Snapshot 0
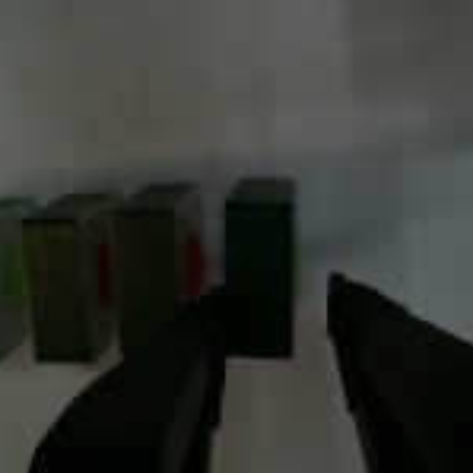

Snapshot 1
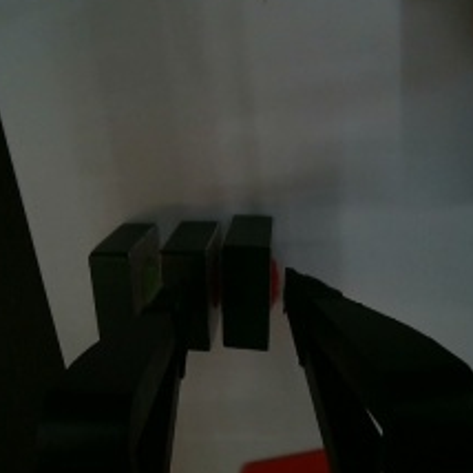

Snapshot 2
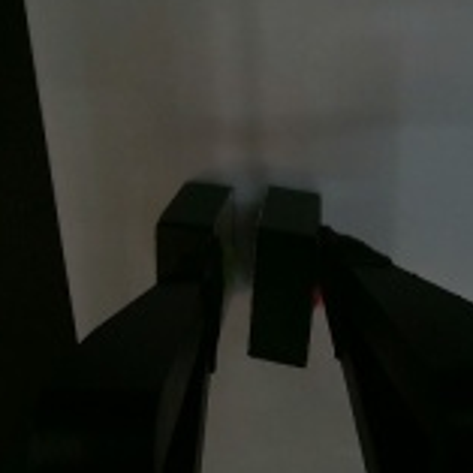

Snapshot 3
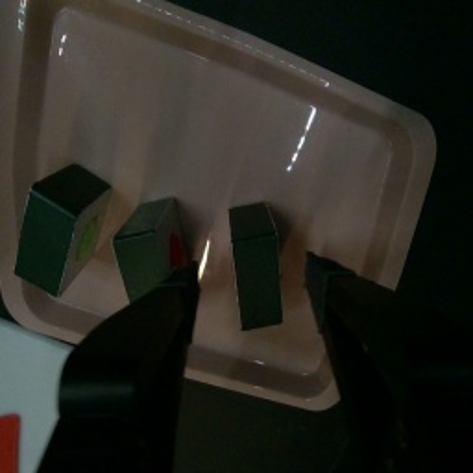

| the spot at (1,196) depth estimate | 153 millimeters |
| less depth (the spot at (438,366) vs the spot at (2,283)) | the spot at (438,366) |
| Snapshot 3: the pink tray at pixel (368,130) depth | 156 millimeters |
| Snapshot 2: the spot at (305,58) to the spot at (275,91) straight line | 14 millimeters |
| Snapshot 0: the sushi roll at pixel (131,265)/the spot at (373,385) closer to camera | the spot at (373,385) |
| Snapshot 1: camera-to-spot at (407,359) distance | 80 millimeters |
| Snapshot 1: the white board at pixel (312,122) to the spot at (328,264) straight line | 54 millimeters |
